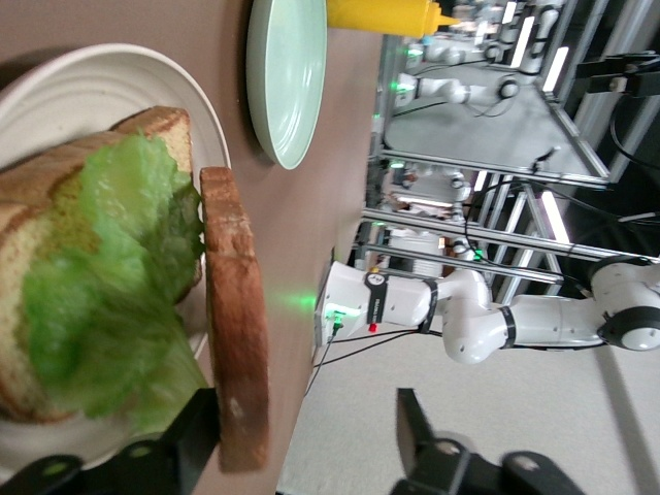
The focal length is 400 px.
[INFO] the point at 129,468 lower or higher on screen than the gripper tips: lower
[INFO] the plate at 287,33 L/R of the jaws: left
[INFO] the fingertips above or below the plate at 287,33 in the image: below
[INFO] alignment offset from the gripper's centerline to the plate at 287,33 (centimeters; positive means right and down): [-3.8, -26.4]
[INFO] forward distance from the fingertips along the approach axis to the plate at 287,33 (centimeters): 26.8
